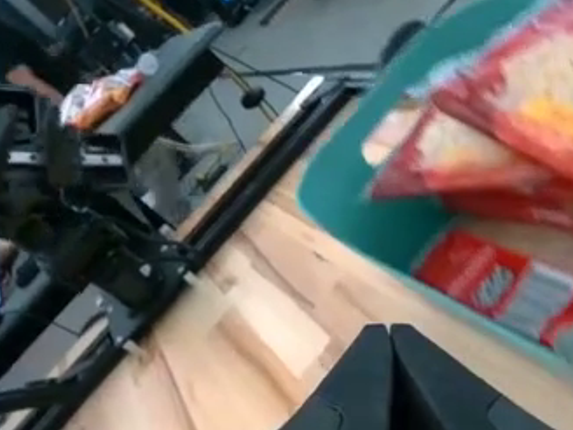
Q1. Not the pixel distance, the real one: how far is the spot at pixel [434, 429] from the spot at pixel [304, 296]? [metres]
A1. 0.443 m

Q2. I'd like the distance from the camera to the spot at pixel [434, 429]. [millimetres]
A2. 69 mm

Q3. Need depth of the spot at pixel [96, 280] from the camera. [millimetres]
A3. 669 mm

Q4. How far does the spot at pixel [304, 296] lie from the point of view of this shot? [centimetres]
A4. 50.9 cm

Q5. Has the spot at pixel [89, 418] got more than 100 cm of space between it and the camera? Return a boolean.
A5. False

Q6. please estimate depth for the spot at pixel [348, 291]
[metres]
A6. 0.468 m

